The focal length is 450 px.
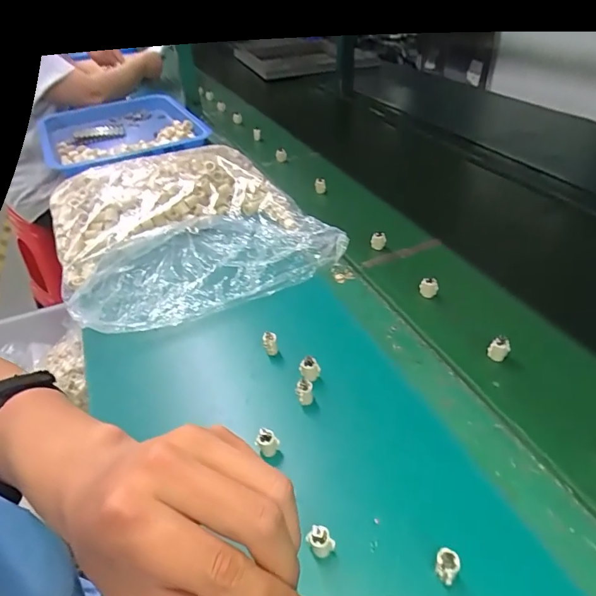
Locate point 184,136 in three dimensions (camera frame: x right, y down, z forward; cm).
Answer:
(-25.4, -36.2, 100.8)

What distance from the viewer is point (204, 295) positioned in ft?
1.909

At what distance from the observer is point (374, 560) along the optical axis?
1.079 ft

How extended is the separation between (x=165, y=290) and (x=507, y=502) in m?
0.457

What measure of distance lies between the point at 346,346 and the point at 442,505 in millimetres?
188

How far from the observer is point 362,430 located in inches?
16.41

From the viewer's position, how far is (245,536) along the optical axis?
17.9 cm

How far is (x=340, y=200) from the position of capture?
2.682 ft

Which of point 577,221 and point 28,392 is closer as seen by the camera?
point 28,392

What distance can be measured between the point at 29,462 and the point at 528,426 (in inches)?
15.82

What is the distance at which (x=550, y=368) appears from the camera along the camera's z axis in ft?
1.464

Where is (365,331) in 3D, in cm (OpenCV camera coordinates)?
(7.7, 3.8, 50.9)

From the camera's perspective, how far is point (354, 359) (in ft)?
1.559

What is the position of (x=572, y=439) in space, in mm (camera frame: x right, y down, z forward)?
(242, 125, 395)

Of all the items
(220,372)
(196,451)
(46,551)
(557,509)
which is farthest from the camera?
(220,372)

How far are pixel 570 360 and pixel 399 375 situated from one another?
6.59 inches

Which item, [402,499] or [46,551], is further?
[402,499]

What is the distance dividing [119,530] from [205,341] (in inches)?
14.89

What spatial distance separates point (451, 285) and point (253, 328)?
0.853 ft

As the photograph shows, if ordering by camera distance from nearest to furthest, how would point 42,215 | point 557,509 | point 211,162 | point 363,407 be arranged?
point 557,509, point 363,407, point 211,162, point 42,215

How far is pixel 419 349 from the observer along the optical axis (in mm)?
480

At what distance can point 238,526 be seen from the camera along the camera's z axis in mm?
178

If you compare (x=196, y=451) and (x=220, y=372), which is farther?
(x=220, y=372)
